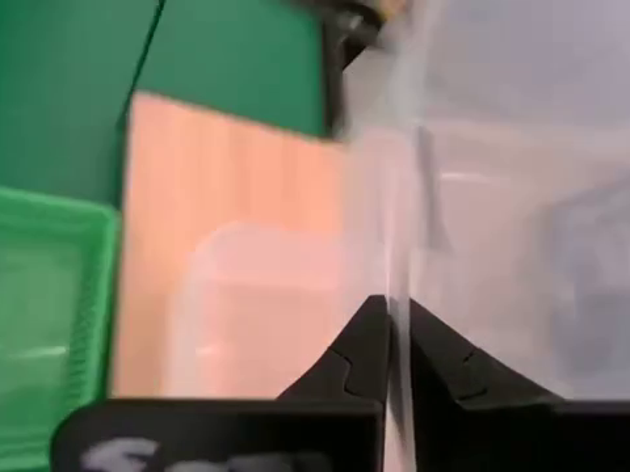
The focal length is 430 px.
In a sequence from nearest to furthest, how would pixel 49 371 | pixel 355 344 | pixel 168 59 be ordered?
1. pixel 355 344
2. pixel 49 371
3. pixel 168 59

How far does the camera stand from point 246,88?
474 mm

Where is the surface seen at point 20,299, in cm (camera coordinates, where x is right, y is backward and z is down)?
(-20.0, -30.1, 4.3)

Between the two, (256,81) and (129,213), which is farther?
(256,81)

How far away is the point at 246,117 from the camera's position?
1.511 ft

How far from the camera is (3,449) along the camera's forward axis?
0.883ft

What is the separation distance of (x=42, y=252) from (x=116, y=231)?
0.181ft

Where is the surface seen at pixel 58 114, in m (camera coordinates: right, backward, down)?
(-0.206, -0.357, -0.098)

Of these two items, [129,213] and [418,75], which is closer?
[418,75]

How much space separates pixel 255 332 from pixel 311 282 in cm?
6.6

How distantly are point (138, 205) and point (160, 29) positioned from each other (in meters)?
0.226

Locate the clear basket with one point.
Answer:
(398, 262)

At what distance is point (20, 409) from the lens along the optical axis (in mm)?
282

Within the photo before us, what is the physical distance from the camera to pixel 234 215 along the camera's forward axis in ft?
1.148

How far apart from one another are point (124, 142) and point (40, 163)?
0.066m

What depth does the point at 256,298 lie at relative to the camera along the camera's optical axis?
33.8cm

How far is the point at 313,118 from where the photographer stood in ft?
1.687

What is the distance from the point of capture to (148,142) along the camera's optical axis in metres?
0.333
